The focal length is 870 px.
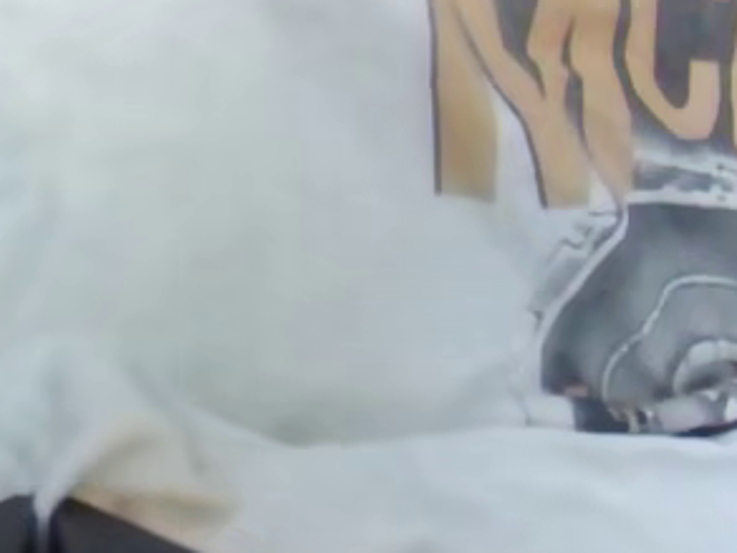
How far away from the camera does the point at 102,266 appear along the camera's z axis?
212 mm

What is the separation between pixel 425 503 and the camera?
226 mm

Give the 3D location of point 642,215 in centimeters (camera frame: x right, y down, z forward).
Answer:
(8.9, -1.9, 26.8)

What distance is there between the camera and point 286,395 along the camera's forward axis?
226 mm

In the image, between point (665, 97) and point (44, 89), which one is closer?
point (44, 89)

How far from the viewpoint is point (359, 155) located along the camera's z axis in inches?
9.45

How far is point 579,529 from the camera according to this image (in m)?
0.239

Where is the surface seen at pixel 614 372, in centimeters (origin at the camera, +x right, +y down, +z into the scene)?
(7.6, 2.7, 25.7)

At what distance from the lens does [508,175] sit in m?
0.255

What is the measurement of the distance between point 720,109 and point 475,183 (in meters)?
0.105

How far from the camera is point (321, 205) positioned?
0.235 metres

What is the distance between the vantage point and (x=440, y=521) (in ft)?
0.741

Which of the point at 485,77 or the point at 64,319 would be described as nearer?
the point at 64,319

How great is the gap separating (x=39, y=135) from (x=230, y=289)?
0.064 metres

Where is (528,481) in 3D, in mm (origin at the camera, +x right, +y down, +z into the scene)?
(47, 54, 236)

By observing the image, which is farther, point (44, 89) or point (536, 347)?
point (536, 347)

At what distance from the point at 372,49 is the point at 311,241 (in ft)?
0.190

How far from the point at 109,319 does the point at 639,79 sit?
7.29 inches

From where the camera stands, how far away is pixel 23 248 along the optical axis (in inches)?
8.09

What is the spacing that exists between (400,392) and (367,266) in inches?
1.37

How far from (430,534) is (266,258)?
84 millimetres
